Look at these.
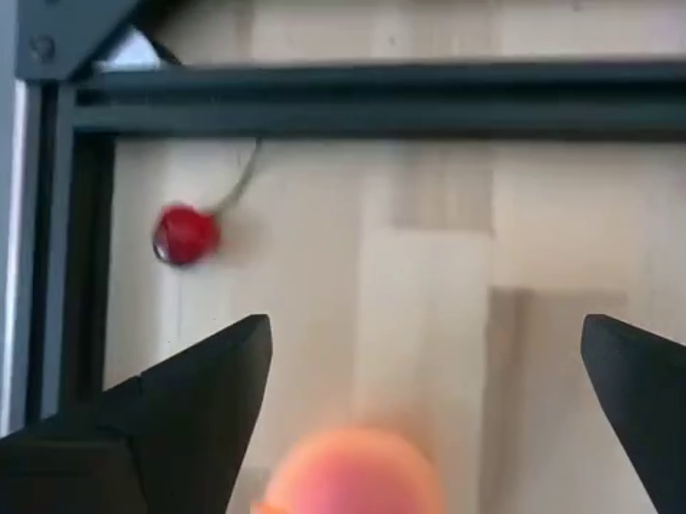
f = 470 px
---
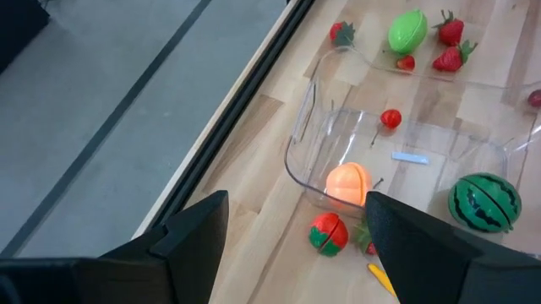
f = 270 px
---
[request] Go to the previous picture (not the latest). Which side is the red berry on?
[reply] Left.
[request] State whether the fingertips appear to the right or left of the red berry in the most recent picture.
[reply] Left.
